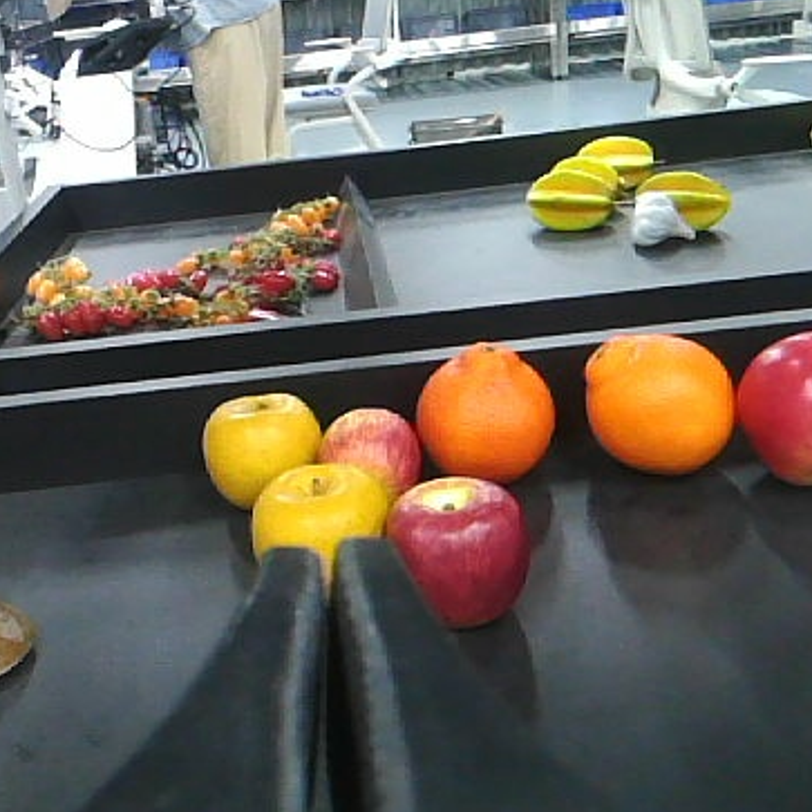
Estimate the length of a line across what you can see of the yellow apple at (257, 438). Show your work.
Real span ≈ 8.2 cm
Edge pixels: (208, 476), (304, 403)
Span in the image = √((304 − 208)² + (476 − 403)²) = 121 px
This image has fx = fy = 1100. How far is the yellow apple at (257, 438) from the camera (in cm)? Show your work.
Distance from the camera = focal length × real span / span in the image = 1100 × 8.2 / 121 = 74.5 cm
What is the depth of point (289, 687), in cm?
8.6
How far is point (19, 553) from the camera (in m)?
0.75
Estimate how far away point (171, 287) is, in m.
1.22
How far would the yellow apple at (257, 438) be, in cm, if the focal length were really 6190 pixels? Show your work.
Distance from the camera = focal length × real span / span in the image = 6190 × 8.2 / 121 = 419.5 cm
